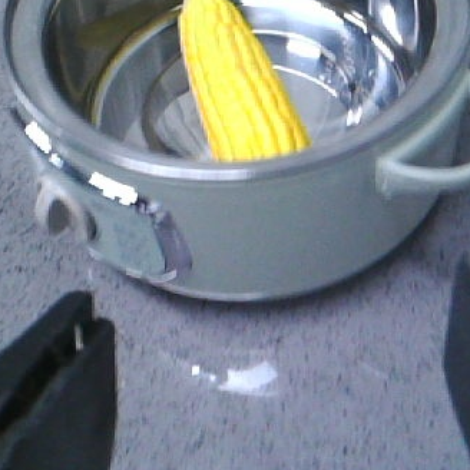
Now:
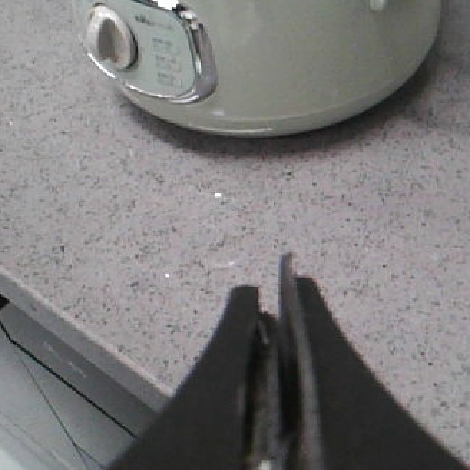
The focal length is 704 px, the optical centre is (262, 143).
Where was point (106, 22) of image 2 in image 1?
[57, 202]
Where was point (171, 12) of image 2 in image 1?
[134, 207]
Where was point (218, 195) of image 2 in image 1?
[196, 369]
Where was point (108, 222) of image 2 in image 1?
hidden
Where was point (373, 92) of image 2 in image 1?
[376, 255]
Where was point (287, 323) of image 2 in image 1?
on the gripper
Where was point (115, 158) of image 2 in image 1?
hidden
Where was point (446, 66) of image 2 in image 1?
hidden
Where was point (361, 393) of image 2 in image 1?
on the gripper
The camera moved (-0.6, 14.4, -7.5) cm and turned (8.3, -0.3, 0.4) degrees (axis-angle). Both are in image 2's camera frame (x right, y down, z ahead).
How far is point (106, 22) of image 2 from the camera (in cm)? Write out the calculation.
Match in image 1: (57, 202)
Lens distortion: small
Without the rotation = (57, 202) rotated by (-8.3, 0.3, -0.4) degrees = (57, 308)
Parallax in y = 308 - 22 = 286 px
Pixels from centre = 308 - 143 = 165 px
Depth = (focal length * move down - pixels from centre * move ahead) / parallax = (704 * 14.4 - 165 * (-7.5)) / 286 = (10137.6 - (-1237.5)) / 286 = 11375.1 / 286 = 39.8 cm
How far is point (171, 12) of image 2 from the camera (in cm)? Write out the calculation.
Match in image 1: (134, 207)
Lens distortion: small
Without the rotation = (134, 207) rotated by (-8.3, 0.3, -0.4) degrees = (136, 313)
Parallax in y = 313 - 12 = 301 px
Pixels from centre = 313 - 143 = 170 px
Depth = (focal length * move down - pixels from centre * move ahead) / parallax = (704 * 14.4 - 170 * (-7.5)) / 301 = (10137.6 - (-1275)) / 301 = 11412.6 / 301 = 37.9 cm
